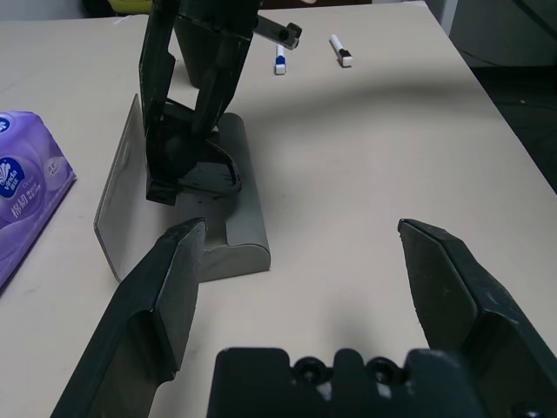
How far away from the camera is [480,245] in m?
0.20

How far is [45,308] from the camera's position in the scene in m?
0.19

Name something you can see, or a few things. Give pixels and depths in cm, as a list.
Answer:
- white blue-capped pen (281,60): 41.9 cm

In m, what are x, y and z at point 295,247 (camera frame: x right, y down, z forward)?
(0.010, 0.024, 0.207)

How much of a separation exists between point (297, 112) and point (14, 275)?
25.8 cm

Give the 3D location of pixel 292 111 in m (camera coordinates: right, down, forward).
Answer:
(0.013, -0.096, 0.337)

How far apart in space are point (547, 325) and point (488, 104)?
0.761 ft

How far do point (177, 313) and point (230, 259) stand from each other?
0.09m

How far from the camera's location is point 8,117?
0.23 m

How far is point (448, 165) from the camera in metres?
0.25

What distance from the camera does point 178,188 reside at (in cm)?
18.1

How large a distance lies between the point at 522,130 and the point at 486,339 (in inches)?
79.59

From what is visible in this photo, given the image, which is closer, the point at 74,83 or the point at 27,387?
the point at 27,387

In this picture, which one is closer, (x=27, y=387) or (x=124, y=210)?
(x=27, y=387)

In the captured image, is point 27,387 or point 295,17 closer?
point 27,387

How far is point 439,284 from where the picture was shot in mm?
94

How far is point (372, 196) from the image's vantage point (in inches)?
9.27

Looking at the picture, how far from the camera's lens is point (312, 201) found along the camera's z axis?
236 millimetres
